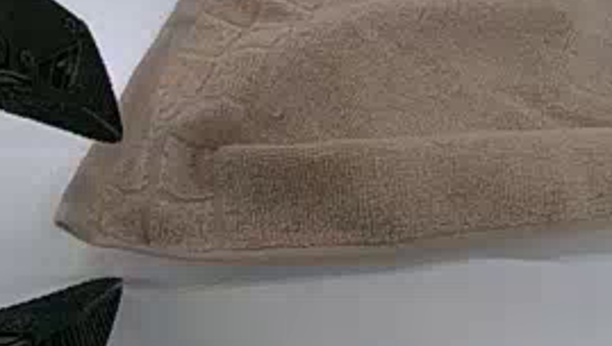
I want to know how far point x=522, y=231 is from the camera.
228 millimetres
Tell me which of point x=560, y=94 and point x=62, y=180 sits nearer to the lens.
point x=62, y=180
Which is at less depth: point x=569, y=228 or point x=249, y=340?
point x=249, y=340
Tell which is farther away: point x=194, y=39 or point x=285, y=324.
point x=194, y=39
